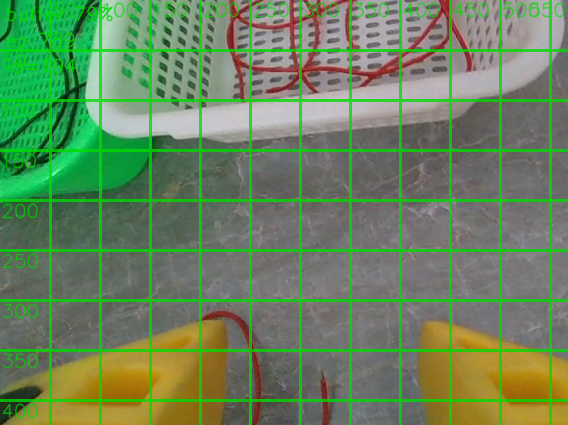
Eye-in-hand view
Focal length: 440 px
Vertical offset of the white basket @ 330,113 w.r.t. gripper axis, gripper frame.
up by 0.5 cm

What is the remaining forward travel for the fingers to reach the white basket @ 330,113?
14.2 cm

